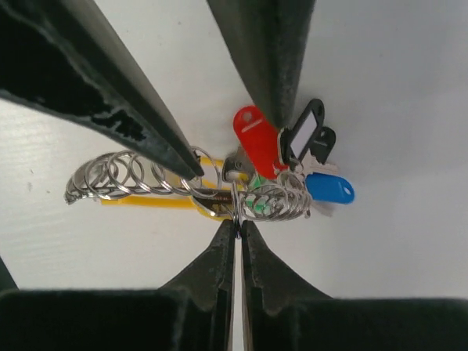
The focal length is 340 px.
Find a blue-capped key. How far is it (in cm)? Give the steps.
Location: (330, 188)
Endpoints: (328, 202), (331, 175)
Size in pixels = √((331 − 328)² + (202 − 175)²) = 27 px
Physical size ≈ 2.0 cm
Depth = focal length × physical size / size in pixels = 340 × 2.0 / 27 = 25.2 cm
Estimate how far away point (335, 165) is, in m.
0.244
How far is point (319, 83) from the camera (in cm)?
21.0
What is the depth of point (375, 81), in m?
0.218
